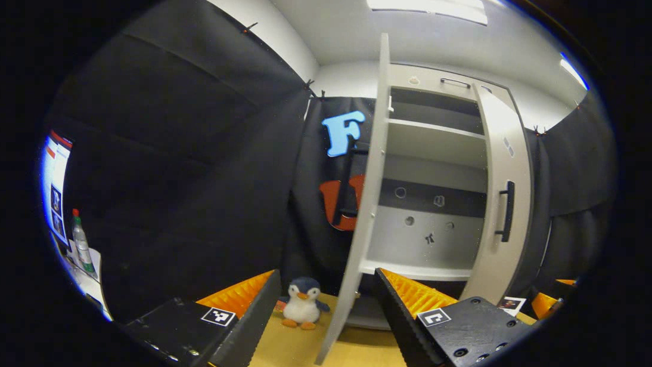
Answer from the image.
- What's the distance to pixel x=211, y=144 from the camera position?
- 60.9 cm
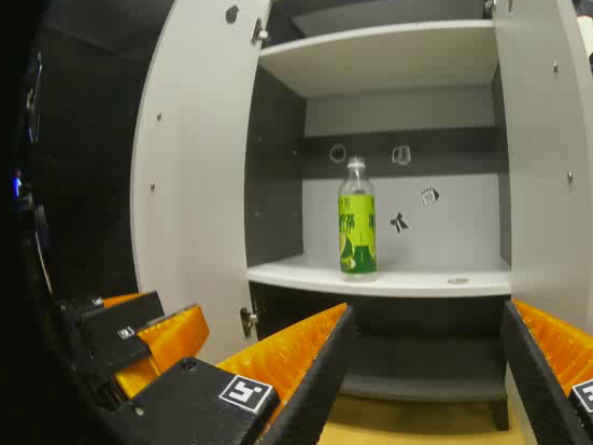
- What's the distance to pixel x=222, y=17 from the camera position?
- 43.6 cm
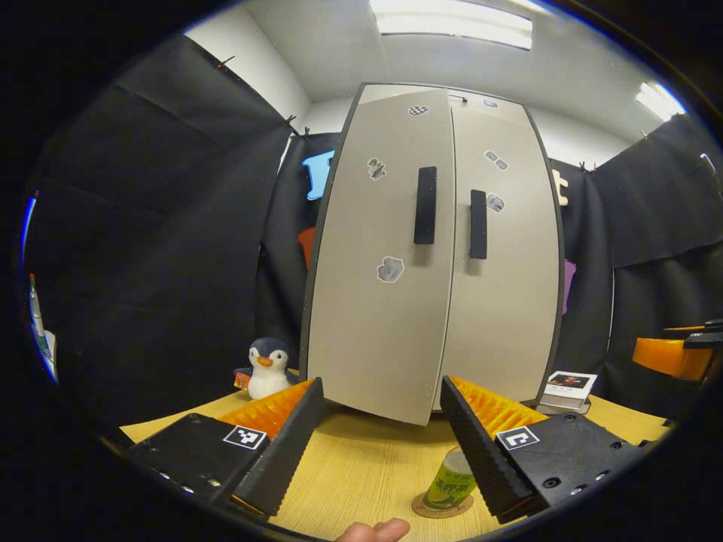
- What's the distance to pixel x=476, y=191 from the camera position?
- 37.7 cm
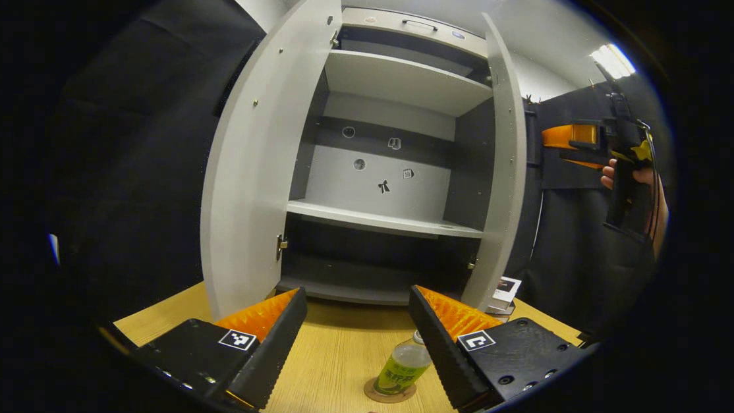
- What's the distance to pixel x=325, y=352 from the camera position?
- 34.4 cm
